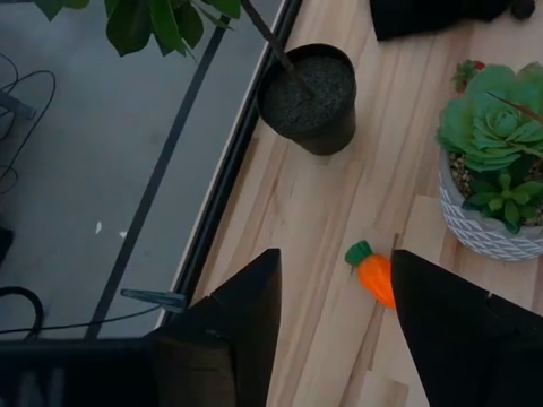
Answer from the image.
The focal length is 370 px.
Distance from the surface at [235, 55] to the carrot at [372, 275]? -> My estimate is 1.71m.
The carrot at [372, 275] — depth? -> 0.38m or so.
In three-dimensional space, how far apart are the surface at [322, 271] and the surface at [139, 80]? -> 1.98m
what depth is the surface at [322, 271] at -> Maybe 0.43m.
